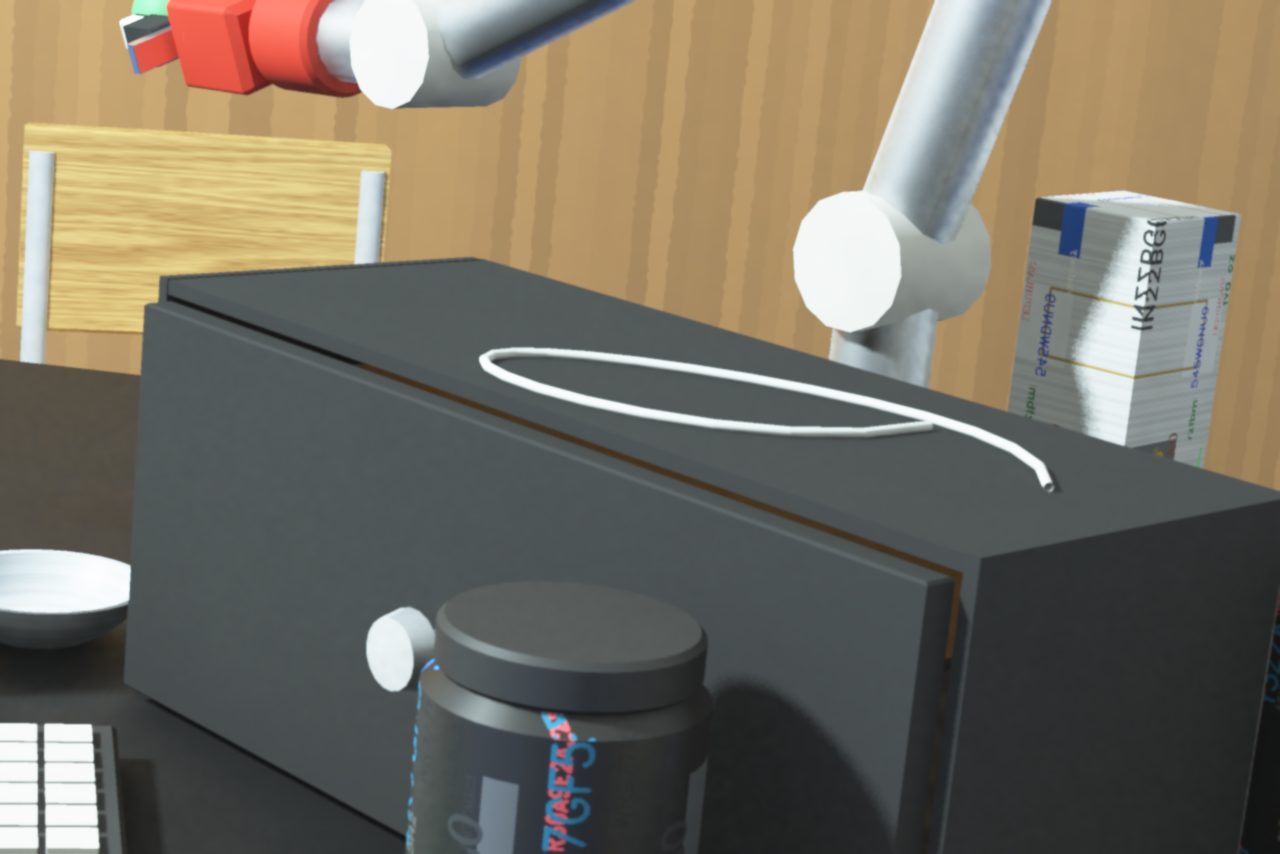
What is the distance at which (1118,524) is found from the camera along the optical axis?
775 mm

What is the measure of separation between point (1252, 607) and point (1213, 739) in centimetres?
4.3

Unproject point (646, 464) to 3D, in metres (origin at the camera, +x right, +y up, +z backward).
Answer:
(0.003, -0.015, -1.029)

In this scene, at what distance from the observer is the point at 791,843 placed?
0.771 meters

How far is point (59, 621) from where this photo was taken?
41.40 inches

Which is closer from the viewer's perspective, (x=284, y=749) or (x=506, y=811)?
(x=506, y=811)

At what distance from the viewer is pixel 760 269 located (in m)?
4.263

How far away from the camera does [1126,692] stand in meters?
0.790

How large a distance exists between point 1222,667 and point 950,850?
0.425 ft

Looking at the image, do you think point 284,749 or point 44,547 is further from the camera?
point 44,547

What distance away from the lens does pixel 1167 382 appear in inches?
48.14

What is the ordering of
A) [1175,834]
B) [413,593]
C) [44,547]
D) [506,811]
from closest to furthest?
1. [506,811]
2. [1175,834]
3. [413,593]
4. [44,547]

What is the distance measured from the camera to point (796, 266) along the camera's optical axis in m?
1.195

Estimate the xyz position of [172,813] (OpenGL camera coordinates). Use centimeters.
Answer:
(-16.2, -13.4, -92.2)

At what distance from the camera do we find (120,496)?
1305mm

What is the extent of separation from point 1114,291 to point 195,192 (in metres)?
2.023

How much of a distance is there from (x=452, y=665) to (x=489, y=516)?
14.5cm
